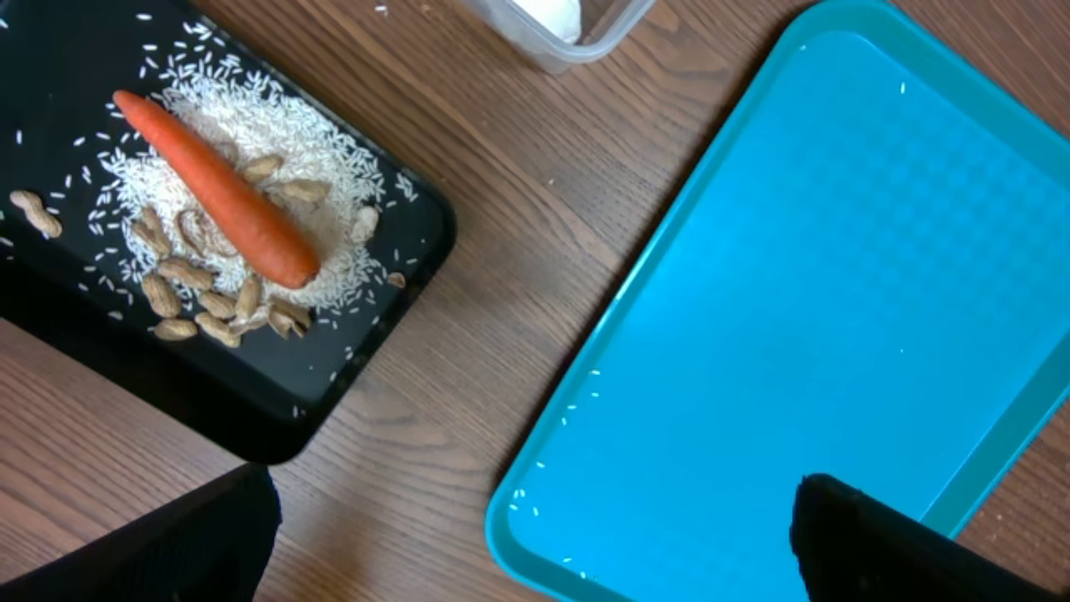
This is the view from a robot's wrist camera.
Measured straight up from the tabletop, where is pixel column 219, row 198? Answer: 1.2 in
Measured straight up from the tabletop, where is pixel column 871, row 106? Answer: 0.0 in
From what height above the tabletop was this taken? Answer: 12.8 in
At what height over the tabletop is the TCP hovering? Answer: 9.4 in
